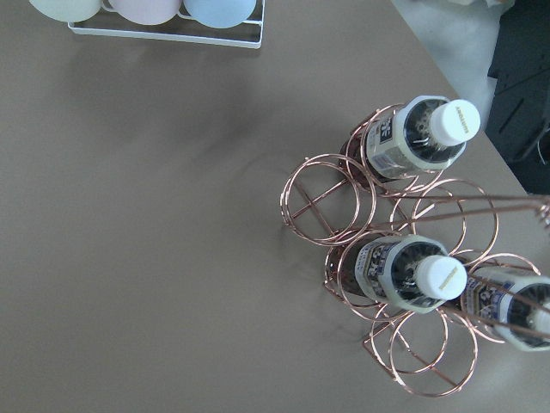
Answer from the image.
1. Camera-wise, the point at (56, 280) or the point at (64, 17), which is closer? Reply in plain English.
I'd say the point at (64, 17).
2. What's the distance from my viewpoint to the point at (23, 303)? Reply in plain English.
46.1 centimetres from the camera.
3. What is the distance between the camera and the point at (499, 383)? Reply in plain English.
That's 49.5 centimetres.
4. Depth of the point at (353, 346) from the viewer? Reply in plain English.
48.5 centimetres, roughly.
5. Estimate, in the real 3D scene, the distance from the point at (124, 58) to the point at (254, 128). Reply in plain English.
Estimated: 17.7 centimetres.
